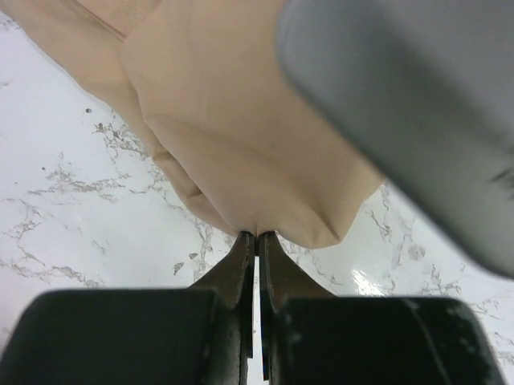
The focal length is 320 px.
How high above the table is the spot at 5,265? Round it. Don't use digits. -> Zero centimetres.
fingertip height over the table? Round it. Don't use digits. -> Thirteen centimetres.
